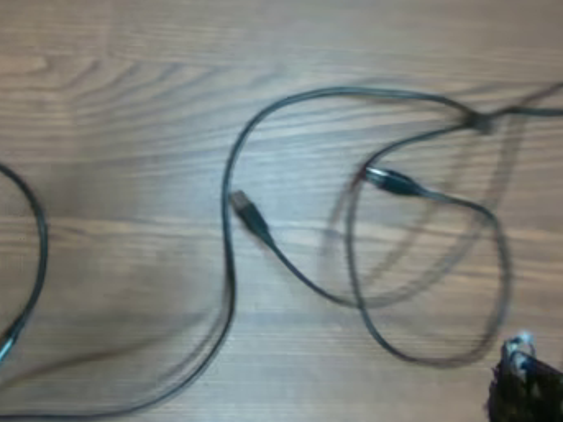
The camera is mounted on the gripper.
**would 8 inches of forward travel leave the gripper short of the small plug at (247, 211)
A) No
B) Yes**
B) Yes

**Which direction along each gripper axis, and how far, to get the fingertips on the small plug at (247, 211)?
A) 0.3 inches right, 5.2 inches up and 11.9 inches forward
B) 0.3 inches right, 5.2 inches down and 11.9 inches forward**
B) 0.3 inches right, 5.2 inches down and 11.9 inches forward

